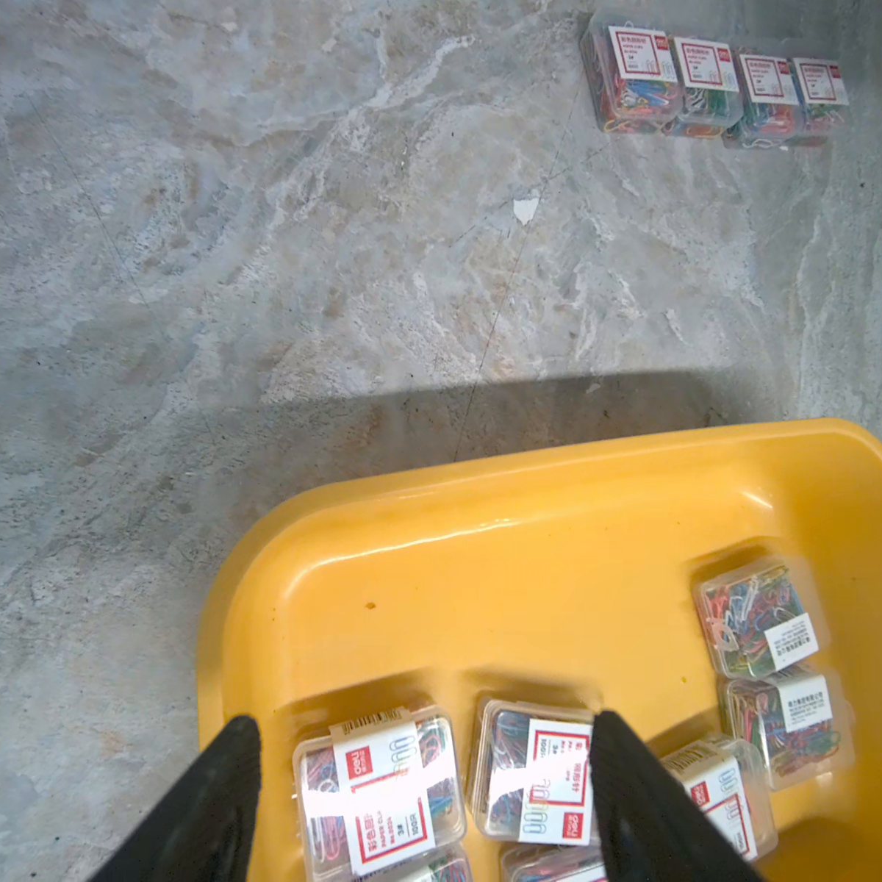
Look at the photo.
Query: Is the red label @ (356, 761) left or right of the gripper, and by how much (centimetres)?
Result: Left: 3cm
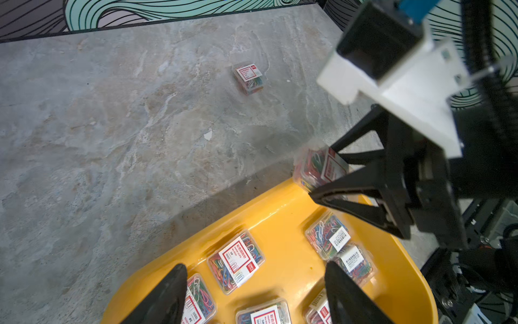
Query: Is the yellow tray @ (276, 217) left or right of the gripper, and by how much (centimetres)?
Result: Right: 3cm
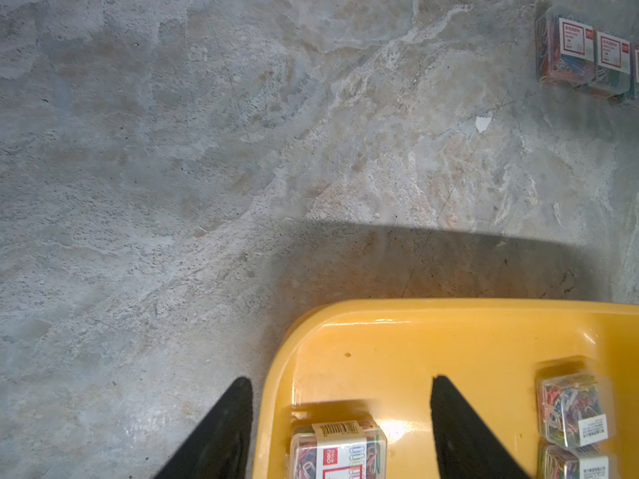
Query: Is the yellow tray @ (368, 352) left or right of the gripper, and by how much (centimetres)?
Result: Right: 2cm
